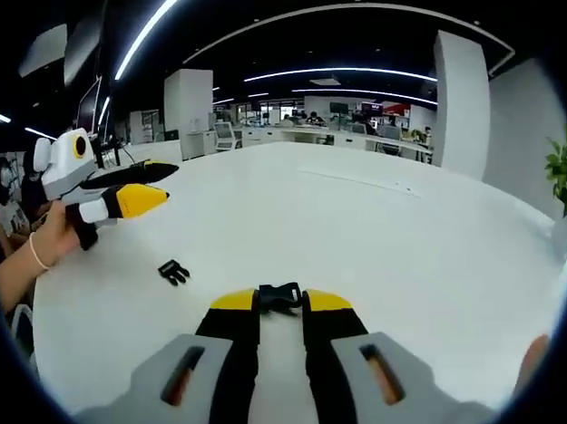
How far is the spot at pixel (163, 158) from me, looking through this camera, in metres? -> About 1.729 m.
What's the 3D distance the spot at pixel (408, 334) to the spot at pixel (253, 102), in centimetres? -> It's about 602.9 cm.
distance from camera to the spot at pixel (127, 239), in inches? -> Somewhere near 7.5 in.
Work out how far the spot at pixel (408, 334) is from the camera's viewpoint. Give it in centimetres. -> Estimated at 9.3 cm.
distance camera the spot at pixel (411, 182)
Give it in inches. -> It's about 16.3 in away.
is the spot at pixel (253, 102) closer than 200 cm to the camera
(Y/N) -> N
